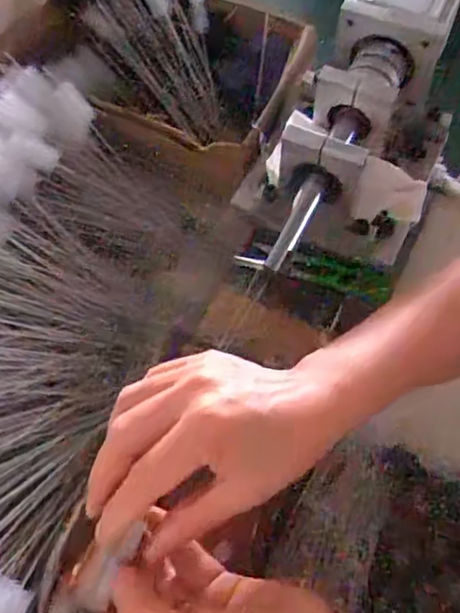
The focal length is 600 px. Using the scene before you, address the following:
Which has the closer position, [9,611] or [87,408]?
[9,611]

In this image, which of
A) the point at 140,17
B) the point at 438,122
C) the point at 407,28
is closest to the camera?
the point at 407,28

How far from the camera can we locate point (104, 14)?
1.993 ft

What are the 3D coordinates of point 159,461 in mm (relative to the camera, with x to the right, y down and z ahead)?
(-33, 73, 296)

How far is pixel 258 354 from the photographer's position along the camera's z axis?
51.6 centimetres

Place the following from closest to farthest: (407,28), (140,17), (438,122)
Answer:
(407,28) < (438,122) < (140,17)

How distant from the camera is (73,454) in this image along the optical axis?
1.479 feet

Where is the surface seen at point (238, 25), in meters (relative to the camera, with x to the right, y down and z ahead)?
(0.009, -0.299, 0.619)

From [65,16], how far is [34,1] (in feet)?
0.114

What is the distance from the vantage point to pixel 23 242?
0.482 m

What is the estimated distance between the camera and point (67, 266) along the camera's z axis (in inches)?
19.78

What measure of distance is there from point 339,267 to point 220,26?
0.300 meters

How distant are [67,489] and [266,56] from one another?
0.452 metres

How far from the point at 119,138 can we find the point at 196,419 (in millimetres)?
340

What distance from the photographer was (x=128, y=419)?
0.310 metres

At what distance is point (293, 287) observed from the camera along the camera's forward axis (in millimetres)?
523

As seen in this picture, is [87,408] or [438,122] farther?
[438,122]

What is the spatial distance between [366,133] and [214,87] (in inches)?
8.71

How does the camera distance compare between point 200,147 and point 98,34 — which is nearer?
point 200,147

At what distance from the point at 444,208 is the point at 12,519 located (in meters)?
0.479

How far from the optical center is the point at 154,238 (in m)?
0.543

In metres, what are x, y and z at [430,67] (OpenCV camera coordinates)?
(0.168, -0.200, 0.486)

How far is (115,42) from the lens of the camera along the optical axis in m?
0.616
